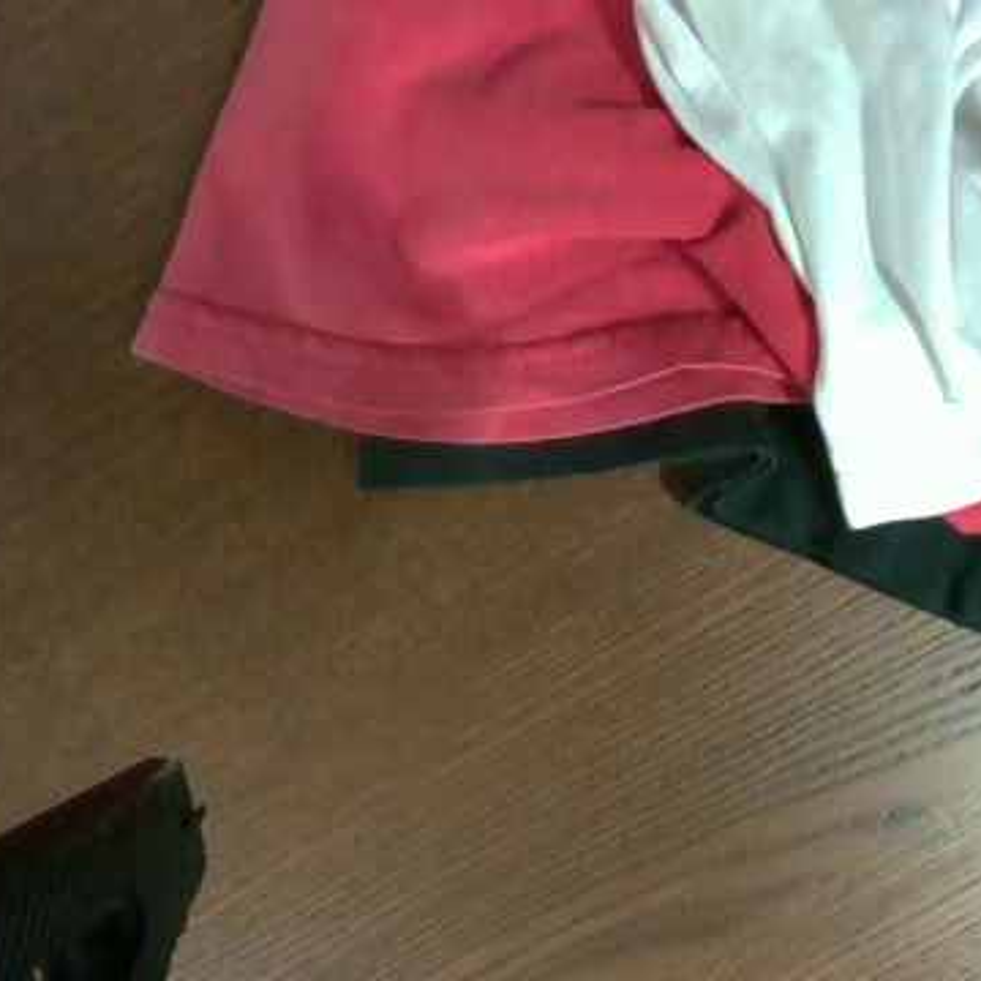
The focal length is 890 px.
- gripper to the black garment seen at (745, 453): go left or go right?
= right
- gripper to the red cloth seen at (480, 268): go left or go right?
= left
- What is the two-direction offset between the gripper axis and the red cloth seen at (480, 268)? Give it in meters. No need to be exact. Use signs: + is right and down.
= (-0.03, -0.03)
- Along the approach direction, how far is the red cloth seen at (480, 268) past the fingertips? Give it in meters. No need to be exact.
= 0.13
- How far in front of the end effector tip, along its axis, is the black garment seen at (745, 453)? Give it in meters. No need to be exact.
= 0.11
